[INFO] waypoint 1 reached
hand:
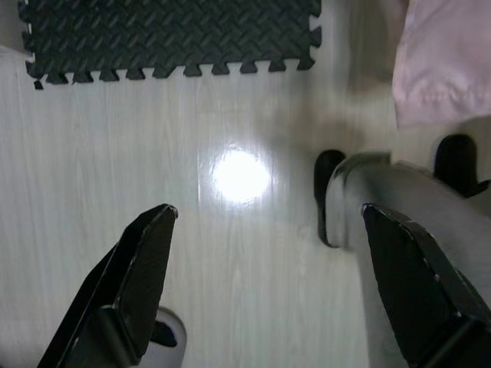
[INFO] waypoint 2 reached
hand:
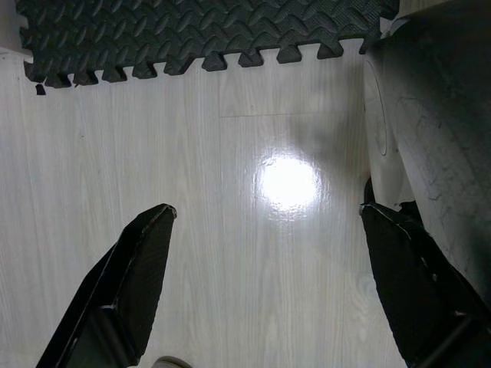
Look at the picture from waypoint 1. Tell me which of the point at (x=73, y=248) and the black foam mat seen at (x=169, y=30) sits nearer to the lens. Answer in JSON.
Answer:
{"value": "black foam mat seen at (x=169, y=30)"}
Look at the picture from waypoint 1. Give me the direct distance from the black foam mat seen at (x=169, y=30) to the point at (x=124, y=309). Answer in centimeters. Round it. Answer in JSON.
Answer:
{"value_cm": 60}
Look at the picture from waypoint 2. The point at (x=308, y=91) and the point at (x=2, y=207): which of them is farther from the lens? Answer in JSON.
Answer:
{"value": "point at (x=2, y=207)"}
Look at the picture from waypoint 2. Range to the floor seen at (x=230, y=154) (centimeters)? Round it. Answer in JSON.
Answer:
{"value_cm": 50}
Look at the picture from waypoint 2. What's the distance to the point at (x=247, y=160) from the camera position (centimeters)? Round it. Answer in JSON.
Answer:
{"value_cm": 50}
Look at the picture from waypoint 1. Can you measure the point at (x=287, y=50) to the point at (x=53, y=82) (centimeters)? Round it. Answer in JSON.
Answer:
{"value_cm": 47}
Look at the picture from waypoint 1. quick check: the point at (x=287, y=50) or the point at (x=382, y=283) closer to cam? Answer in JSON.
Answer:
{"value": "point at (x=382, y=283)"}
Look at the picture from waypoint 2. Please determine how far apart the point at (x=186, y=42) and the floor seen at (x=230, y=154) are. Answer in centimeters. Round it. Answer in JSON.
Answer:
{"value_cm": 18}
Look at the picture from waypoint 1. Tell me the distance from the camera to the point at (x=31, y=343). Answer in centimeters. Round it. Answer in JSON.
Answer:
{"value_cm": 77}
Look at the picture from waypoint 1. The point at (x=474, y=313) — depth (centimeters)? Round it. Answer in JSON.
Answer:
{"value_cm": 6}
